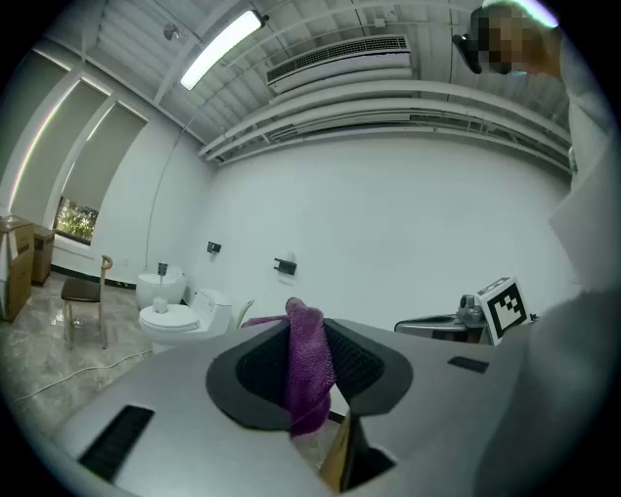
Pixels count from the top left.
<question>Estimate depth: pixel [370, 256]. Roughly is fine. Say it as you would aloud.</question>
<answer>Ninety-seven centimetres.</answer>
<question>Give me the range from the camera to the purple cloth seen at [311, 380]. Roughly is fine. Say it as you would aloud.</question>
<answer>Eight centimetres.</answer>
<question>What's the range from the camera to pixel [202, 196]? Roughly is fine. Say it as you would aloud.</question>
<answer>Two hundred twenty-seven centimetres.</answer>
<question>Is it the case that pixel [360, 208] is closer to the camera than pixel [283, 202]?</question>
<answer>Yep.</answer>
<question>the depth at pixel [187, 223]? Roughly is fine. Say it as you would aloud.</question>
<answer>Two hundred ten centimetres.</answer>
